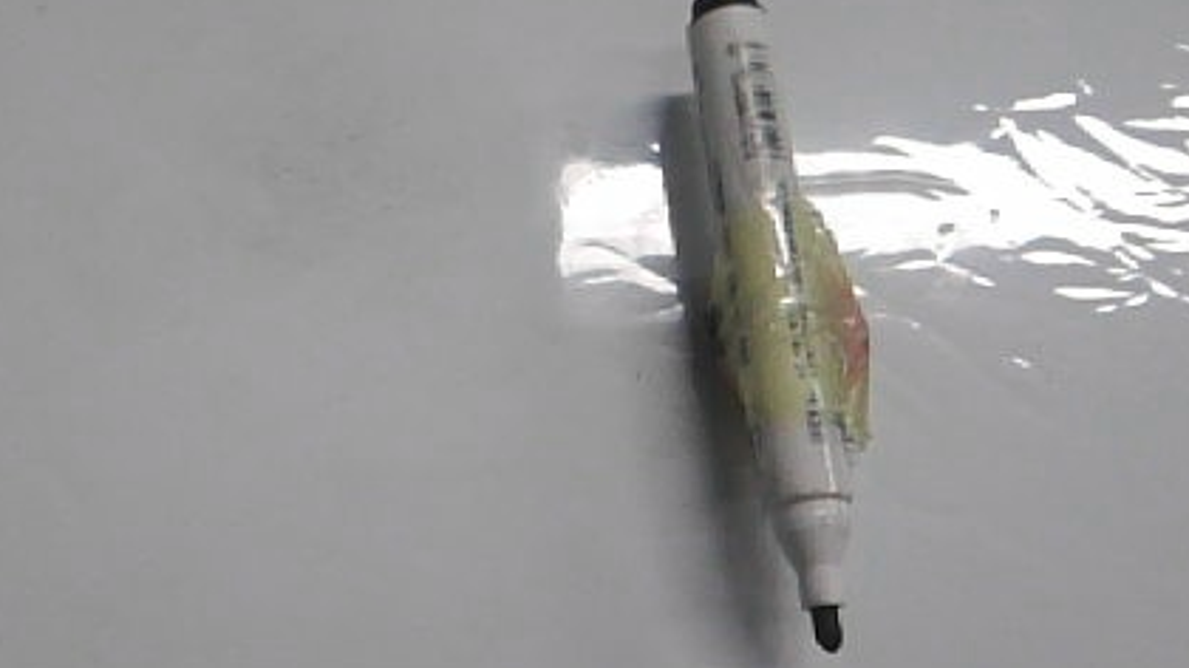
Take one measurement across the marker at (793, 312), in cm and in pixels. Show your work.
Real span ≈ 2.5 cm
Opposite edges: (716, 335), (852, 295)
Apparent span = √((852 − 716)² + (335 − 295)²) = 142 px
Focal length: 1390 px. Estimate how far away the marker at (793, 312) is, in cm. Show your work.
Distance from the camera = focal length × real span ÷ apparent span = 1390 × 2.5 ÷ 142 = 24.5 cm
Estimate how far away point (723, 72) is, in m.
0.263
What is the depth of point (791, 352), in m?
0.245
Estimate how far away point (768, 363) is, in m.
0.246
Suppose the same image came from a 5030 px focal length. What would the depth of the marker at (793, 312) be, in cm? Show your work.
Distance from the camera = focal length × real span ÷ apparent span = 5030 × 2.5 ÷ 142 = 88.6 cm
